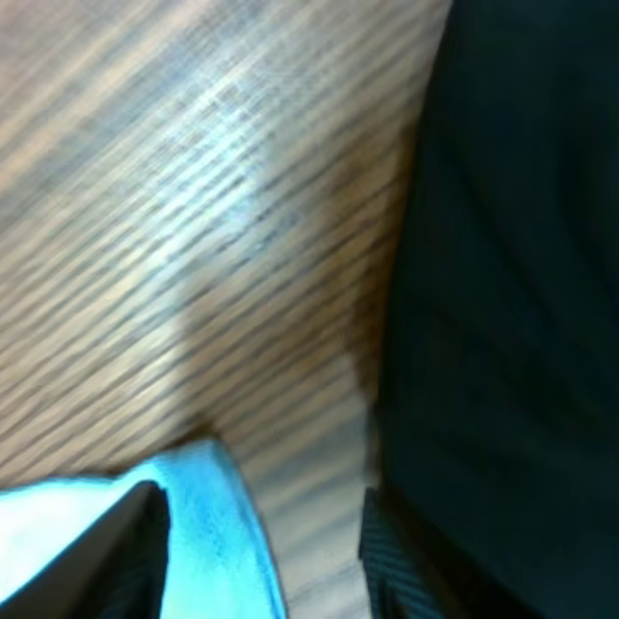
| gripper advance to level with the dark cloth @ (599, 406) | 0.02 m |
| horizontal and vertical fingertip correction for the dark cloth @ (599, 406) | Right by 0.07 m / up by 0.01 m |
